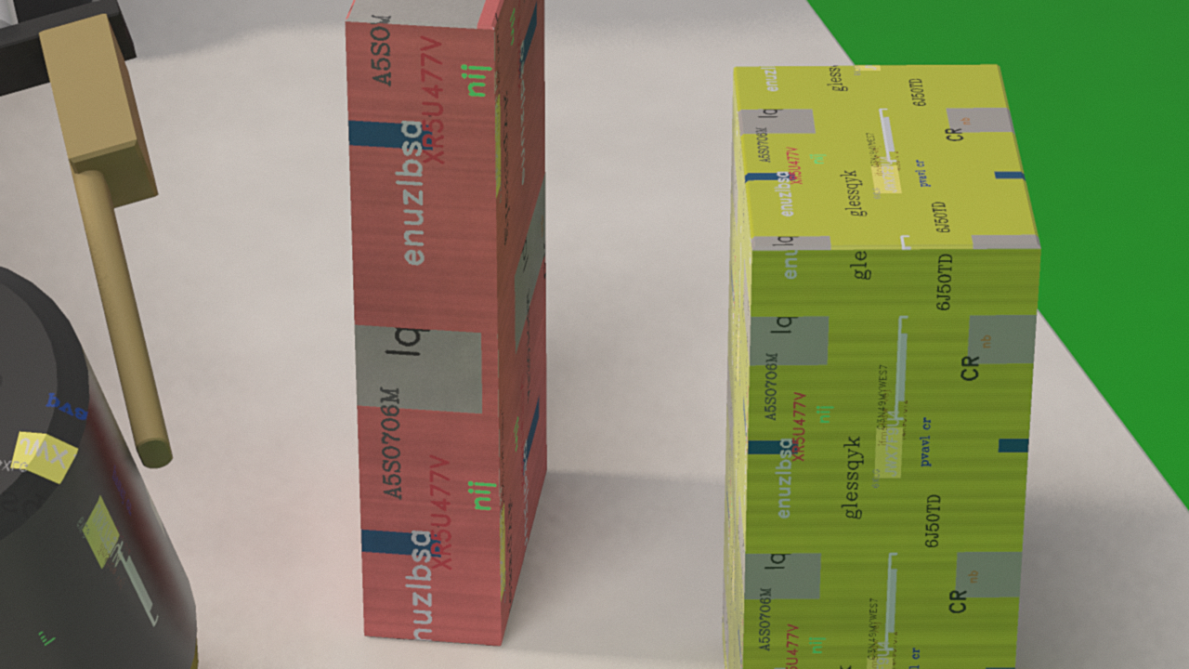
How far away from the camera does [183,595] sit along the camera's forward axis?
1.04 meters

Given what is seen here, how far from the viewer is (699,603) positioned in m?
1.15

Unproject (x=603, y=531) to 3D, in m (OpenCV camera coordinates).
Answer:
(0.002, 0.055, 1.177)

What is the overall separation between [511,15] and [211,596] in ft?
0.63

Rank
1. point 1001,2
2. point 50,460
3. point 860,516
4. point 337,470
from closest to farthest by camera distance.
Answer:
point 50,460
point 860,516
point 337,470
point 1001,2

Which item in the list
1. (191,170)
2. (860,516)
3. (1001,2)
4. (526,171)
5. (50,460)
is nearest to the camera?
(50,460)

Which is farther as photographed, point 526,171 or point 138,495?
point 526,171

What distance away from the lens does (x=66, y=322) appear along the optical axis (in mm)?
956

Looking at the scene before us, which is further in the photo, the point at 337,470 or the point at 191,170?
the point at 191,170

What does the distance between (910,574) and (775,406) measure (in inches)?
2.28

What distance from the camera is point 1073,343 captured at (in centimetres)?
258.5

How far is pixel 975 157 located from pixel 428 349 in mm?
163

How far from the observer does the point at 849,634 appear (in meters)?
1.02

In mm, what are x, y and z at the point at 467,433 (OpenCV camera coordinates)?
(-33, 26, 1095)

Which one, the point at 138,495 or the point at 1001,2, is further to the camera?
the point at 1001,2

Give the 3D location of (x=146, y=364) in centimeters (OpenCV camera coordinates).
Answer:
(-10.9, 0.7, 102.3)

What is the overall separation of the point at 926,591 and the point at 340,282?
1.116 feet

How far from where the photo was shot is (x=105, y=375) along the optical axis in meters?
1.25

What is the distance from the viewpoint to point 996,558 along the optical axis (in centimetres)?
100.7

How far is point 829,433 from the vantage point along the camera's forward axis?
0.99 m

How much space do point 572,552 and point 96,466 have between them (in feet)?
0.79

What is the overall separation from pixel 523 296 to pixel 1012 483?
0.594ft

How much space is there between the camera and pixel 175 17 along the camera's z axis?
1.47 meters
